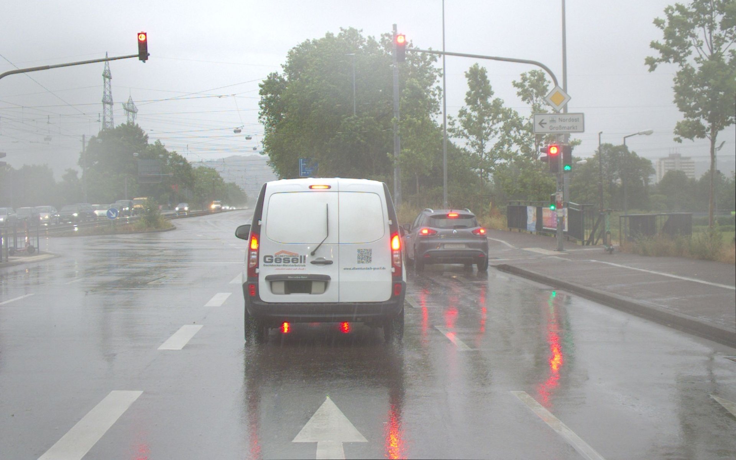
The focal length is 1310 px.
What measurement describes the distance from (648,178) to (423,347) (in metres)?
26.8

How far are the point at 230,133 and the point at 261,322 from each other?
78.5 inches

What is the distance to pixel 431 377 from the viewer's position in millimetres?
13582

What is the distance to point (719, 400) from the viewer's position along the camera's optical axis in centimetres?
1027

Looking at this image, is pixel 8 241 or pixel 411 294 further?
pixel 8 241

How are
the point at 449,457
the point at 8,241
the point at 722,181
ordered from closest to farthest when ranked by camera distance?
1. the point at 449,457
2. the point at 722,181
3. the point at 8,241

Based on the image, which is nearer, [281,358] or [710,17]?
[281,358]

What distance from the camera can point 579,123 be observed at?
39.5m

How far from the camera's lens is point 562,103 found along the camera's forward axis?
39.6 meters

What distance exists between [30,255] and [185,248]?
2639cm

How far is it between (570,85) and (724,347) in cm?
2633

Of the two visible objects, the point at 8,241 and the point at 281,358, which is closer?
the point at 281,358

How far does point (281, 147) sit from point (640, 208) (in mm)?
27172

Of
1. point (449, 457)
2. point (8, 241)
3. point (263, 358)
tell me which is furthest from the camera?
point (8, 241)

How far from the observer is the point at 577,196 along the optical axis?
150 feet

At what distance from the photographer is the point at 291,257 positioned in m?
13.7

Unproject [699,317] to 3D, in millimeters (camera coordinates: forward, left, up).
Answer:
(16199, -4112, -1135)

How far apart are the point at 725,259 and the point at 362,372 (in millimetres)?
16784

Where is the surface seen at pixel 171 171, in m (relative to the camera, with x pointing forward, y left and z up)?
(13.56, 2.00, 0.55)

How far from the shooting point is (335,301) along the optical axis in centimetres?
1364

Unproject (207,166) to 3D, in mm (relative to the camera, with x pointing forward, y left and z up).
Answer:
(13630, 1640, 601)

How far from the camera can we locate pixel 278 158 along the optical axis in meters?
13.7

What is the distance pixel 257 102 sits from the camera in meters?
13.6
